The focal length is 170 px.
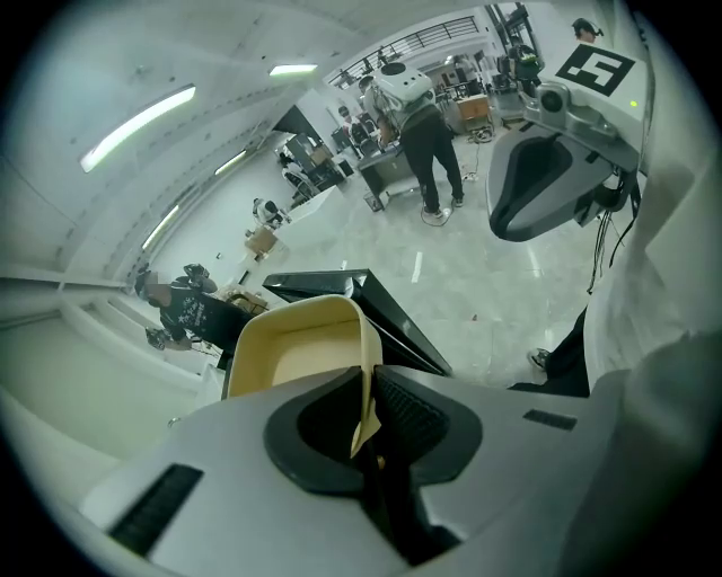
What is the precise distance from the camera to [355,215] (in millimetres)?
2706

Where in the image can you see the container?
(296, 353)

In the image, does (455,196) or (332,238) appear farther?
(332,238)

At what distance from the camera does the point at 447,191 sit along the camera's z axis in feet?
6.095

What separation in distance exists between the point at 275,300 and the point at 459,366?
262.2cm

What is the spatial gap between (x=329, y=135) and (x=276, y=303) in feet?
14.390

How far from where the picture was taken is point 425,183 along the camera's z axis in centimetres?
141.6

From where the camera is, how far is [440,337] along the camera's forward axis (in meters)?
1.072

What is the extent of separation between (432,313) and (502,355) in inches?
21.33

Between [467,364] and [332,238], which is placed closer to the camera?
[467,364]

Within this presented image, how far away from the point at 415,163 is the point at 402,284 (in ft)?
3.549

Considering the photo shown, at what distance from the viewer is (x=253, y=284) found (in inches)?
145.20

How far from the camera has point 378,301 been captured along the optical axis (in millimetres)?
251

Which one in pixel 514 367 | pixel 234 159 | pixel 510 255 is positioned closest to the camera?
pixel 514 367

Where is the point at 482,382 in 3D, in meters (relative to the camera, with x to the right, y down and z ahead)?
(0.680, 0.558, 0.790)

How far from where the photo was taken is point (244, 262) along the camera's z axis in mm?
4130

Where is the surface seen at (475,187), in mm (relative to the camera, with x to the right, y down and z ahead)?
(1305, -1158, 1631)

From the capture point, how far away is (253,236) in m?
4.137
